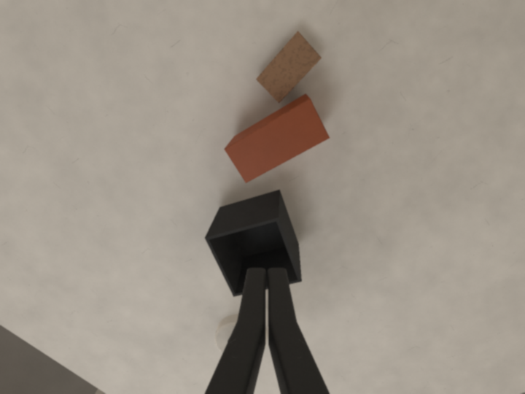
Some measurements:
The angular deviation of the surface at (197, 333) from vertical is 90°.
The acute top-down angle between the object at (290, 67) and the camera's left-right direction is 46°.
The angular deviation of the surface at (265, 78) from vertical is 90°.
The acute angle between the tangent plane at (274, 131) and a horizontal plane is 0°.
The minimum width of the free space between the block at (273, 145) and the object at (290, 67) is 0.008 m.
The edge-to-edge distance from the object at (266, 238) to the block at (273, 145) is 0.044 m.
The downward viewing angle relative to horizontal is 66°.
